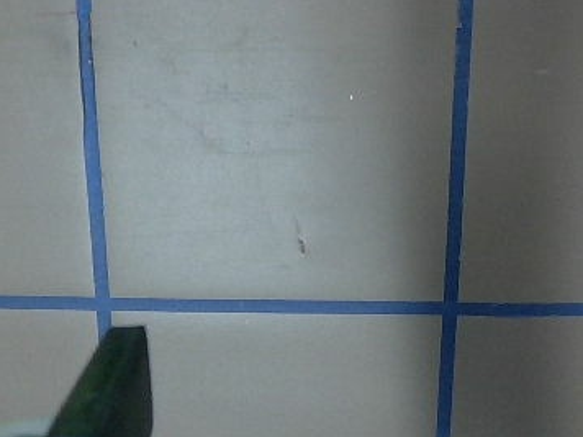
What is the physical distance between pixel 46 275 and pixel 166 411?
131mm

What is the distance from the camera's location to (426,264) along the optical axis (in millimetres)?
523

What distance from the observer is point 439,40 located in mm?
472

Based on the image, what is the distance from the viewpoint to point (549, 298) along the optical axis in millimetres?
526

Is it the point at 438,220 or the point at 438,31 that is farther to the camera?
the point at 438,220

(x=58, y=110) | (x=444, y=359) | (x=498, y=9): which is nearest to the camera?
(x=498, y=9)

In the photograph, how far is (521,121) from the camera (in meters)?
0.486

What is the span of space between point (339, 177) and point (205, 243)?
102 millimetres

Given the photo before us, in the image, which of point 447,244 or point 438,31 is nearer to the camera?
point 438,31

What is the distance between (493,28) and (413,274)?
0.173 meters

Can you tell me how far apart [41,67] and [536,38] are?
31.5 centimetres

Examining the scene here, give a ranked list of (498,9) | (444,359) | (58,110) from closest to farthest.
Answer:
(498,9) → (58,110) → (444,359)

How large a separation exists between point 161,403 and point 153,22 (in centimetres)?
27.2

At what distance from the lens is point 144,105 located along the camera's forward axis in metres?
0.497

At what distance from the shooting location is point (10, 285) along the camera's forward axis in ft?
1.788

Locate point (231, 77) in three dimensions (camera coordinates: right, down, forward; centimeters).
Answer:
(-3.8, -9.0, 48.8)

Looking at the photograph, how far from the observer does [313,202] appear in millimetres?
513

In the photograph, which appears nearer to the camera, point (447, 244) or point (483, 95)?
point (483, 95)

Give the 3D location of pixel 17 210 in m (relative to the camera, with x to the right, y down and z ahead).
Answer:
(-0.184, -0.006, 0.526)

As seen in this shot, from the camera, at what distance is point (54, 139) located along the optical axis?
508mm

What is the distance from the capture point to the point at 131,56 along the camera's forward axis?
487mm

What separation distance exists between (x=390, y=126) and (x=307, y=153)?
0.188 feet

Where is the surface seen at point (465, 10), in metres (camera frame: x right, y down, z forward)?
(0.109, -0.130, 0.465)
